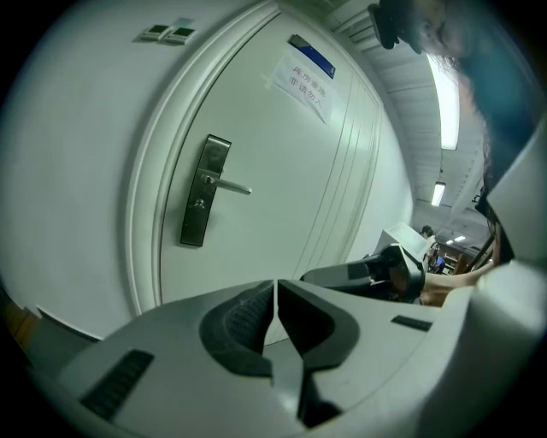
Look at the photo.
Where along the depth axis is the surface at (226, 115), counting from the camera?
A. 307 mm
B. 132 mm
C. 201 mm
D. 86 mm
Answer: A
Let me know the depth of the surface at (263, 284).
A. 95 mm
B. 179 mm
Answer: A
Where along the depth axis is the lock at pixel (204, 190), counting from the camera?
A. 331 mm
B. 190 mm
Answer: A
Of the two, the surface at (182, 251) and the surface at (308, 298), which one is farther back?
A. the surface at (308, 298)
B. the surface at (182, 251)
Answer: B
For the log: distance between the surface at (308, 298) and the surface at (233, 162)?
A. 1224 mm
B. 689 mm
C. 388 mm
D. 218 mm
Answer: C
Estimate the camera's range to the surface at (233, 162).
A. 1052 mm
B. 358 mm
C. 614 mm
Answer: B
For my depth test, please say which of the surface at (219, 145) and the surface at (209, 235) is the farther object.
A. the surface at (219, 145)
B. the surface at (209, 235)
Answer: B
